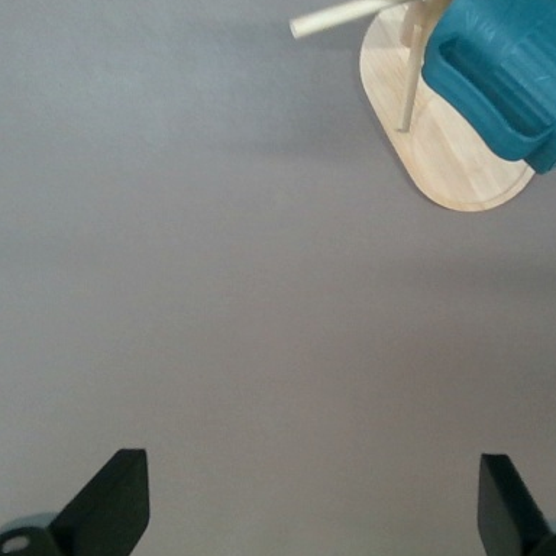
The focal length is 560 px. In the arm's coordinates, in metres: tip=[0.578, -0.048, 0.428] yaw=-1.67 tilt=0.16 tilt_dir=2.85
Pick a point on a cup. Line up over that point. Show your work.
Cup: at (542, 58)
Where the gripper would land: (352, 233)
Offset right in the picture ≈ 0.105 m
Offset up in the picture ≈ 0.136 m
Picture right, in the arm's axes = (cos(yaw), sin(yaw)) = (cos(-1.67), sin(-1.67)) = (-0.099, -0.995)
Picture up, in the arm's axes = (-sin(yaw), cos(yaw)) = (0.995, -0.099)
Move = offset right × picture right + offset up × picture up = 0.105 × (-0.099, -0.995) + 0.136 × (0.995, -0.099) = (0.125, -0.118) m
New position = tip + move = (0.578, -0.048) + (0.125, -0.118) = (0.703, -0.166) m
Distance to move = √(0.125² + (-0.118)²) = 0.172 m
Lined up before moving (within 0.02 m)? 0.172 ≥ 0.02, so no
